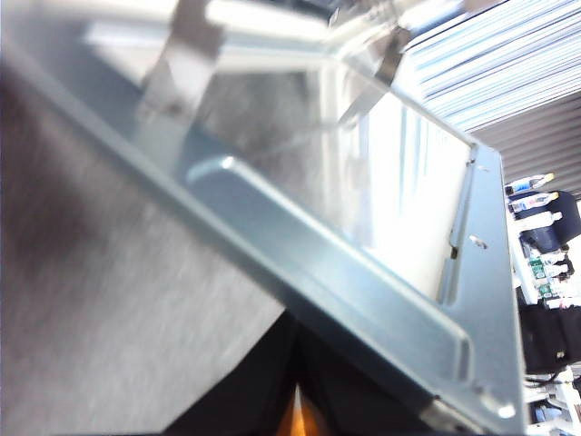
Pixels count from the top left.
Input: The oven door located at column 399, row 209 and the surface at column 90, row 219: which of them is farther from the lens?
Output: The oven door located at column 399, row 209.
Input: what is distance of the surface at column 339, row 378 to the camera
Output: Around 80 mm.
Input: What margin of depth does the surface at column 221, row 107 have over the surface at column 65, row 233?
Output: Around 102 mm.
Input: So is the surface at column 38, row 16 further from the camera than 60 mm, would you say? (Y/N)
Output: Y.
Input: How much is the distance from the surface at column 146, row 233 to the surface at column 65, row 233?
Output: Around 37 mm.
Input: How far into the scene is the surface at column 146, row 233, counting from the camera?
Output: Around 192 mm.
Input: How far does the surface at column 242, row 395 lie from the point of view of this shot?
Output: Around 77 mm.
